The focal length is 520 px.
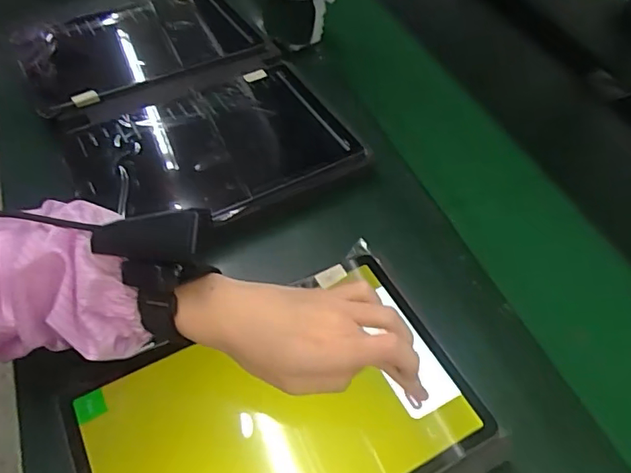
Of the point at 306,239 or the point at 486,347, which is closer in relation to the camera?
the point at 486,347

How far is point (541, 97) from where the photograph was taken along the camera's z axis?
0.710 m

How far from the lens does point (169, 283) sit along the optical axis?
12.32 inches

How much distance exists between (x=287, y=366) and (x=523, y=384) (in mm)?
196

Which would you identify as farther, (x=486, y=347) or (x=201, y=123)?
(x=201, y=123)

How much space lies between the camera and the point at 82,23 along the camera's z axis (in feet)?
2.085

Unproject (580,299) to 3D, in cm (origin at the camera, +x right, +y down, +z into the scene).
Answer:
(22.8, 5.4, 45.0)

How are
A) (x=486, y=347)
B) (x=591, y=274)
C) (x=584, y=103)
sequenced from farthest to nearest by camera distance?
(x=584, y=103), (x=591, y=274), (x=486, y=347)

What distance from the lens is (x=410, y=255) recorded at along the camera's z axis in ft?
1.534

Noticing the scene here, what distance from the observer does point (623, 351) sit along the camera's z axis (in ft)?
1.414

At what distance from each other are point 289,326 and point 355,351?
0.044 meters

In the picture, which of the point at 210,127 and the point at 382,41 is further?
the point at 382,41

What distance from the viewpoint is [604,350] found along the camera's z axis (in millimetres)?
429

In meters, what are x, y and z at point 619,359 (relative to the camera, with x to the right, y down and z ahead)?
(0.249, 0.100, 0.427)

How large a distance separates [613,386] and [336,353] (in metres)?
0.254

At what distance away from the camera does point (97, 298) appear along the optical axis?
1.083ft

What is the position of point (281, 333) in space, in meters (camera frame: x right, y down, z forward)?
(-0.020, 0.059, 0.319)

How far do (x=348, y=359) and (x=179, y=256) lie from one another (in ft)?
0.384

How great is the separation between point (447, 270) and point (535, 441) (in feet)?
0.501

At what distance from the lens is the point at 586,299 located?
1.475ft

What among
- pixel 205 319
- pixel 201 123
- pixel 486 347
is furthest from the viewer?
pixel 201 123

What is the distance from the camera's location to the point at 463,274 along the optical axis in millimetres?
463

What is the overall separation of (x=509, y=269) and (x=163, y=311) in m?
0.309
